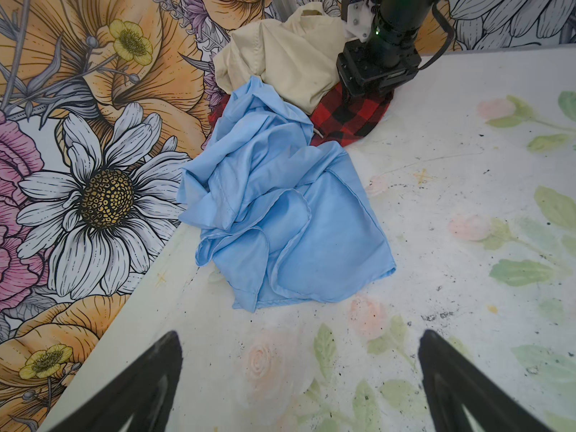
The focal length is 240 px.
- Checking: how far is point x=531, y=40 from my camera right now? I need it in millimeters.
- I'd say 395 millimeters.
- Give me the range from the camera to point x=235, y=145. I need it in millimeters.
- Looks like 385 millimeters.
- distance from point x=446, y=107 to point x=439, y=60? I need it in millimeters.
- Close to 117 millimeters.
- Can you tell how far point x=15, y=129 is from the camera? I need it in millimeters.
- 354 millimeters or so.
